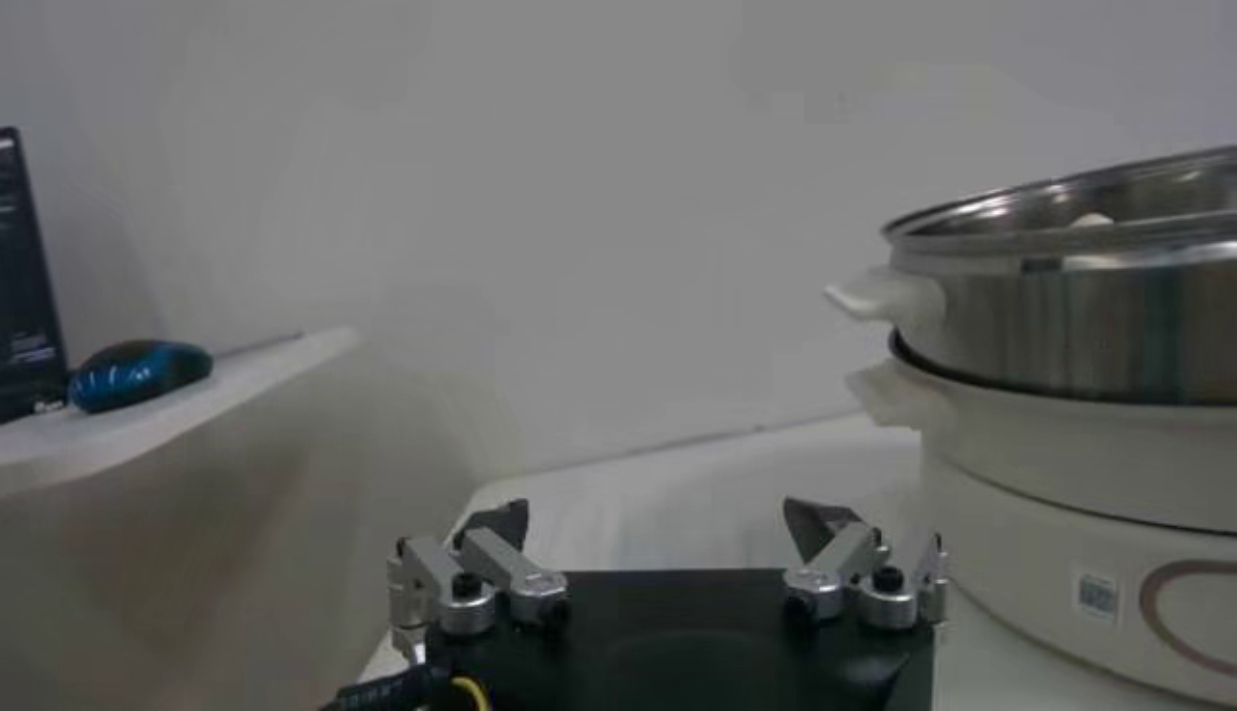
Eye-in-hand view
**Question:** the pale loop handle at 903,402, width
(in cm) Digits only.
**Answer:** 3.2

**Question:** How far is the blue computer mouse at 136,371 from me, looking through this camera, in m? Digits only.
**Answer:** 0.417

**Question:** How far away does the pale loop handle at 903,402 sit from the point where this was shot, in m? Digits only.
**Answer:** 0.346

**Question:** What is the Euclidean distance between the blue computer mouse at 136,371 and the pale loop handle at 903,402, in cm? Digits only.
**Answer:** 48.3

